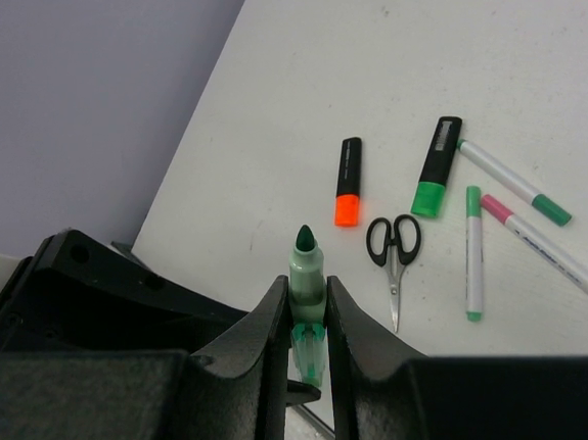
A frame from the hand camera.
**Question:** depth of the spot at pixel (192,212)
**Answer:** 624 mm.

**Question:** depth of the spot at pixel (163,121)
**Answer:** 717 mm.

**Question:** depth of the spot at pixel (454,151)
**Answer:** 389 mm.

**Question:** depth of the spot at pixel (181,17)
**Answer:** 682 mm.

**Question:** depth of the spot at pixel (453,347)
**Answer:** 345 mm.

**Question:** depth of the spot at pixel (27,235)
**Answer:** 630 mm.

